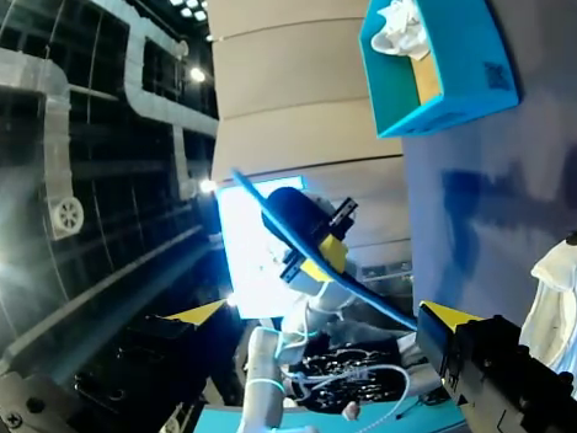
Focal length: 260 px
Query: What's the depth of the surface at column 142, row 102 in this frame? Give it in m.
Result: 3.80 metres
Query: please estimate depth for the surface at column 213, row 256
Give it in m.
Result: 5.54 metres
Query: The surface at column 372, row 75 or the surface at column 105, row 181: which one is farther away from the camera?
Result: the surface at column 105, row 181
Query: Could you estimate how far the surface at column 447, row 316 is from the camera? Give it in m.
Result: 0.09 metres
